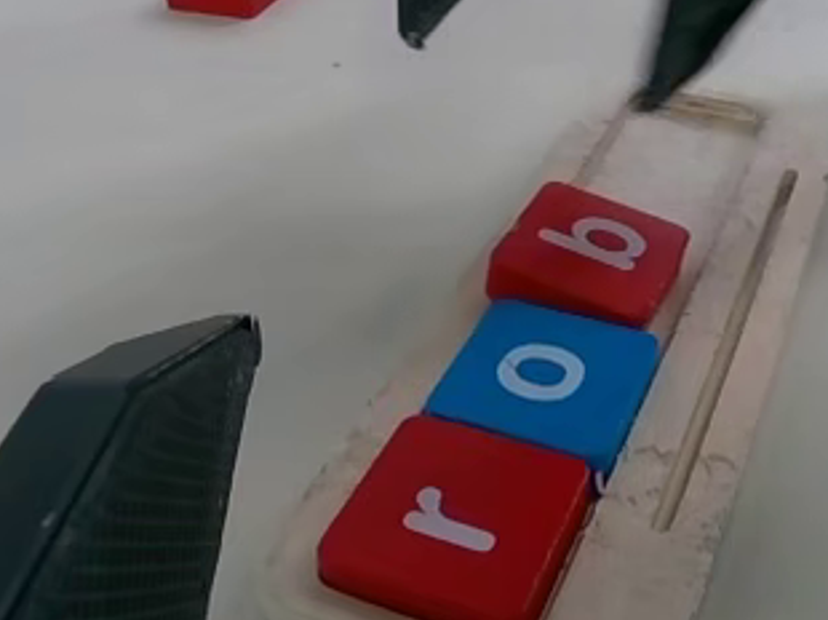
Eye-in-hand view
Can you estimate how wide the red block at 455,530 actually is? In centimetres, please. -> approx. 3.5 centimetres
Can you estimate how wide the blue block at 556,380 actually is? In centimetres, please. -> approx. 3.5 centimetres
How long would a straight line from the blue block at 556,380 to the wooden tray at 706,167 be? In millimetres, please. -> approx. 97 millimetres
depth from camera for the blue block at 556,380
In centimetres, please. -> approx. 19.1 centimetres
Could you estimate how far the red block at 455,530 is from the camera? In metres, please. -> approx. 0.164 metres
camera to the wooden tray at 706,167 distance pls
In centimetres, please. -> approx. 26.7 centimetres
